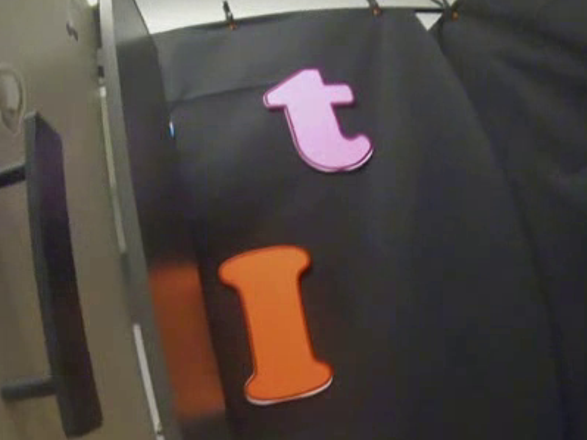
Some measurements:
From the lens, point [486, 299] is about 33.6 inches away.
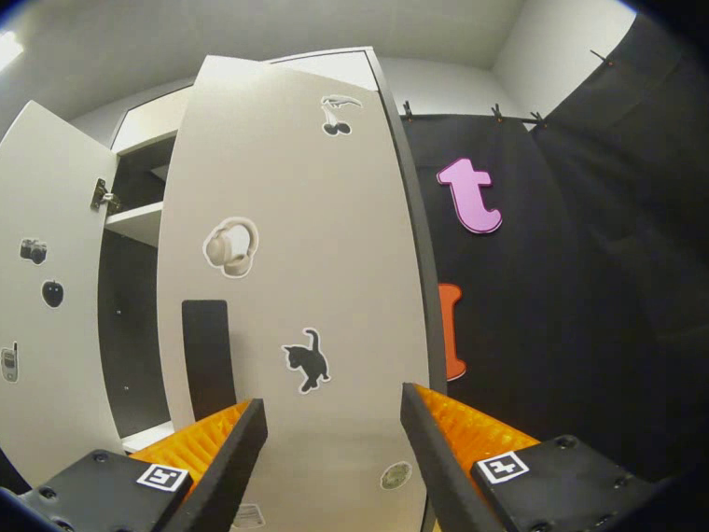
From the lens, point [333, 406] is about 10.1 inches away.
